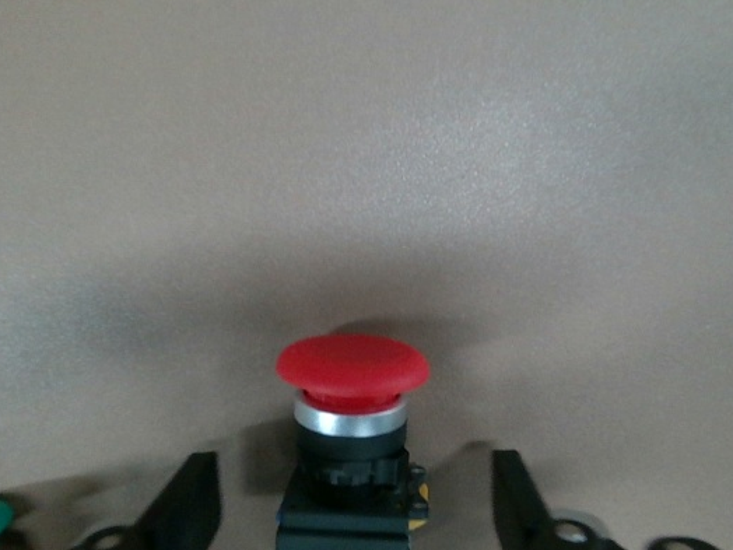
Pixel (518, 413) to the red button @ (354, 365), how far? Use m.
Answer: 0.054 m.
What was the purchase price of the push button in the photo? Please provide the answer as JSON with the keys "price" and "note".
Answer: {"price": null, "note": "The price cannot be determined from the photo."}
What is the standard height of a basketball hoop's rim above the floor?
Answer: The standard height of a basketball rim is 10 feet, or approximately 3.05 metres, above the floor.
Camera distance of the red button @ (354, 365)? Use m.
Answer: 0.141 m.
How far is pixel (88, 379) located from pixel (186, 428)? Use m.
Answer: 0.032 m.
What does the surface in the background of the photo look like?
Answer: A plain, greyish-beige, slightly shiny surface.
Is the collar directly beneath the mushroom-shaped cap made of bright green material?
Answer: No, the collar directly beneath the cap is silver in colour.
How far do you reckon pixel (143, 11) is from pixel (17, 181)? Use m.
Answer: 0.061 m.
